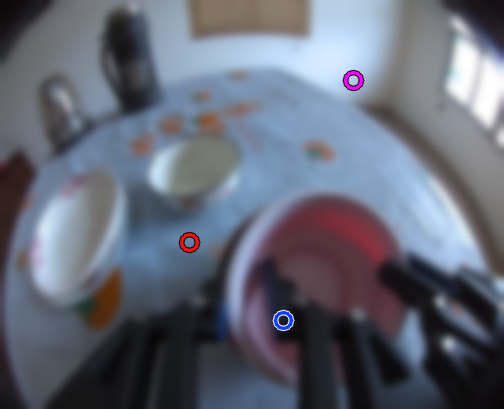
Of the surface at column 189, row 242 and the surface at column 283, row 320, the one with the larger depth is the surface at column 189, row 242.
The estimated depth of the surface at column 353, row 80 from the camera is 1795 mm.
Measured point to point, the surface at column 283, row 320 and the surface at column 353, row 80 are 2886 mm apart.
